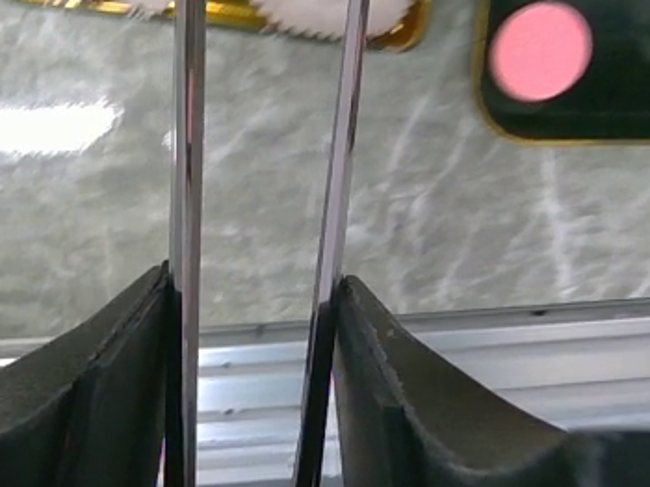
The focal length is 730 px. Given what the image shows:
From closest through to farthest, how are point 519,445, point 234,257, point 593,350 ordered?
point 519,445, point 234,257, point 593,350

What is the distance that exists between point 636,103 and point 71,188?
27.9 cm

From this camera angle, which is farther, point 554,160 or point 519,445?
point 554,160

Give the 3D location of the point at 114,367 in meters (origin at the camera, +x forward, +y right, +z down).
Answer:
(0.093, -0.027, 0.016)

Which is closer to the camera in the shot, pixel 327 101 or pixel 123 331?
pixel 123 331

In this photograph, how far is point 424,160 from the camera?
363 mm

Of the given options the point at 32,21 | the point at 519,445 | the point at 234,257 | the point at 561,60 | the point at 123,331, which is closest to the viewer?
the point at 519,445

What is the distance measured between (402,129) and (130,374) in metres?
0.271

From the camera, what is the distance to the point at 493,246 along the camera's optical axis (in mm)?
387

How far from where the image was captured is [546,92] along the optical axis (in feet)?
1.132

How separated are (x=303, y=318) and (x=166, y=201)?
9.7cm

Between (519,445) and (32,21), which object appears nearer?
(519,445)

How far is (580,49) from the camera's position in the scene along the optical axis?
13.36 inches

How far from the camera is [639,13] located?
345 millimetres

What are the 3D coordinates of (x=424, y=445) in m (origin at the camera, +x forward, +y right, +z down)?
(0.068, 0.009, 0.018)

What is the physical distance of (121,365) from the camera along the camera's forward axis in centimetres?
9.7

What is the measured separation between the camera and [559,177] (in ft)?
1.237

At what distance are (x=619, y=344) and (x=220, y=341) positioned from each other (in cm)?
22.5

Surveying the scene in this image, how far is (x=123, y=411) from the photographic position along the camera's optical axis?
98 millimetres

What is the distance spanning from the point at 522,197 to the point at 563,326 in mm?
83

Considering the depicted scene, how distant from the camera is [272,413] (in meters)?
0.407

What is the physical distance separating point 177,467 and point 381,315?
42 millimetres

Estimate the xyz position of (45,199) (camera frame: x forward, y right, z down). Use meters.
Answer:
(0.343, -0.135, -0.021)
